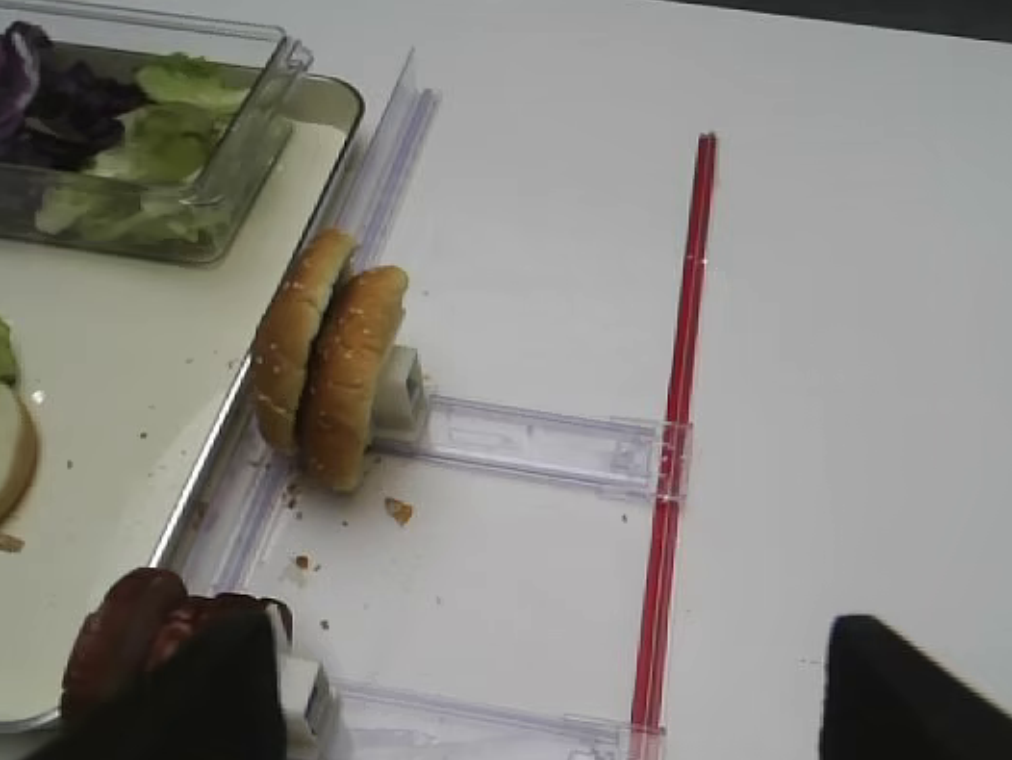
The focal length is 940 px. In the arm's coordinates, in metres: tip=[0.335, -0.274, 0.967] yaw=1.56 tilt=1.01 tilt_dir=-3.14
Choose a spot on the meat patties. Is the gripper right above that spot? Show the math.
Meat patties: pixel (127, 639)
Going straight down, the gripper lands: below the image
Offset right in the image ≈ -0.124 m
Offset up in the image ≈ 0.068 m
Image right, in the arm's axes = (cos(yaw), sin(yaw)) = (cos(1.56), sin(1.56)) = (0.011, 1.000)
Image up, in the arm's axes = (-sin(yaw), cos(yaw)) = (-1.000, 0.011)
Move = offset right * image right + offset up * image up = -0.124 * (0.011, 1.000) + 0.068 * (-1.000, 0.011) = (-0.069, -0.123) m
New position = tip + move = (0.335, -0.274) + (-0.069, -0.123) = (0.266, -0.397) m
Distance to move = sqrt((-0.069)^2 + (-0.123)^2) = 0.141 m
Lined up (within 0.02 m)? 0.141 >= 0.02, so no
